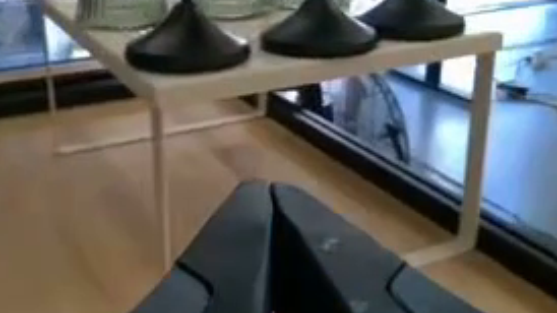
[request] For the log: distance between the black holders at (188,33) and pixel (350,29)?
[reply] Close to 9.5 cm.
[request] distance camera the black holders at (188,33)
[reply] Around 34.2 cm.
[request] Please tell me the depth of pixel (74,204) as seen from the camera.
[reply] 53.1 cm from the camera.
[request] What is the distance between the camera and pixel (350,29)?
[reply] The camera is 37.5 cm from pixel (350,29).
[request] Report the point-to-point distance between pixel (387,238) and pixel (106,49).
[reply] roughly 24.5 cm
